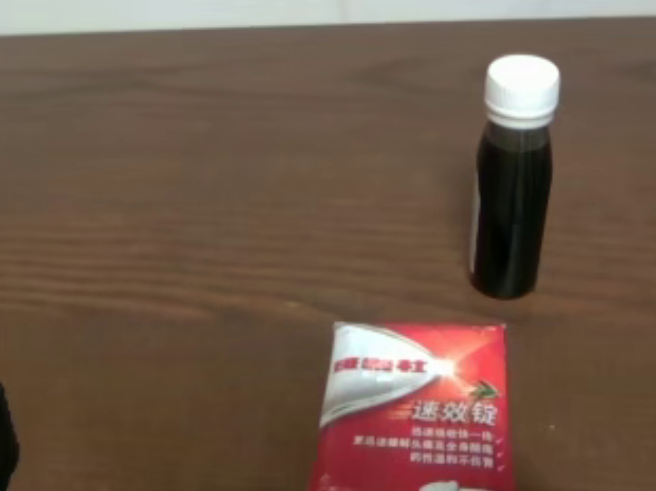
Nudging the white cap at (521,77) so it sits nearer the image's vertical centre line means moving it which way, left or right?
left

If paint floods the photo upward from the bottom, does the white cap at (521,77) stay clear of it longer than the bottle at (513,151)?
yes

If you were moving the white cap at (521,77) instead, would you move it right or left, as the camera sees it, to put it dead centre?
left

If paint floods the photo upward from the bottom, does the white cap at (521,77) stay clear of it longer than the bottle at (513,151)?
yes

